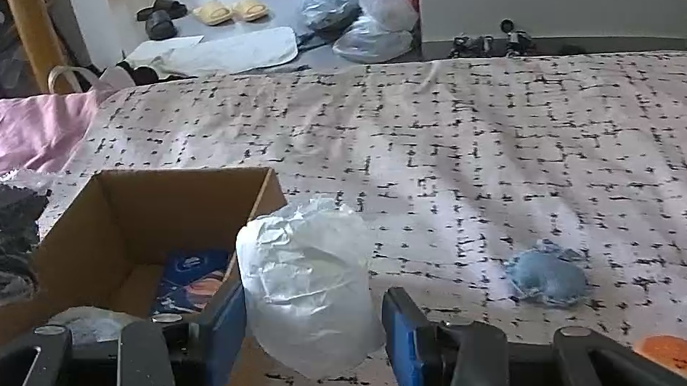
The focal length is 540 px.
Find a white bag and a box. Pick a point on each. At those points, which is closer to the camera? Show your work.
White bag: at (305, 258), depth ≈ 12.8 cm
Box: at (103, 255), depth ≈ 40.6 cm
Depths: 12.8 < 40.6
Answer: white bag
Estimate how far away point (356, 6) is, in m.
1.729
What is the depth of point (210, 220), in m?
0.402
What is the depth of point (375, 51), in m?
1.646
